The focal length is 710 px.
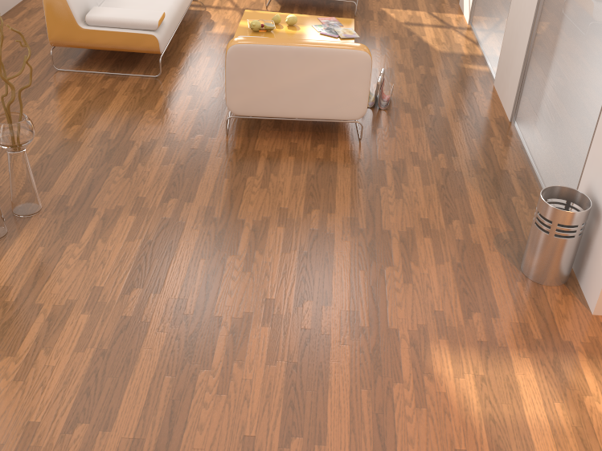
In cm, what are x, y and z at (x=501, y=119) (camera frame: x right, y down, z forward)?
(149, -78, 519)

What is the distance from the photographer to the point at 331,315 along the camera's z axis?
330cm

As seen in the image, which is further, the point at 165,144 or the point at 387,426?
the point at 165,144

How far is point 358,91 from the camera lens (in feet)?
14.8

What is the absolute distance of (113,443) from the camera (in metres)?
2.67

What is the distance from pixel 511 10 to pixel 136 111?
9.51ft

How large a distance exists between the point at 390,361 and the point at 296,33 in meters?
3.73

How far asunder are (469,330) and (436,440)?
2.24ft

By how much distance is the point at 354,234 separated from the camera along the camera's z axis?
3.85m

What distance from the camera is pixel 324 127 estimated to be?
4.92 meters

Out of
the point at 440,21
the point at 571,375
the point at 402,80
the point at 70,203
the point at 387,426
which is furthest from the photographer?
the point at 440,21

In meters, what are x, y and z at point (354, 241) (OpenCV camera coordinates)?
(0.28, 0.08, 3.80)

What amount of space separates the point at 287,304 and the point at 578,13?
2.33 meters

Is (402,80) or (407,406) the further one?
(402,80)

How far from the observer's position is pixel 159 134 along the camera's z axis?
4.69 m

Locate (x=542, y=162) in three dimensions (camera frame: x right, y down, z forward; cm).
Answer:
(151, -39, 438)

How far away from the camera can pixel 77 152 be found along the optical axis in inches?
175

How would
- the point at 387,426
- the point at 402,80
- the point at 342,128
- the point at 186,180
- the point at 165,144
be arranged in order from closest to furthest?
the point at 387,426
the point at 186,180
the point at 165,144
the point at 342,128
the point at 402,80

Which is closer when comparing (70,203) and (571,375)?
(571,375)

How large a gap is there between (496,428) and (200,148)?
8.57ft

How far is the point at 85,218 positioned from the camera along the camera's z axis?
12.6 feet

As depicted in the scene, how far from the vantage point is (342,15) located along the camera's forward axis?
23.0 ft

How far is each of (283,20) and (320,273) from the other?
11.3 feet
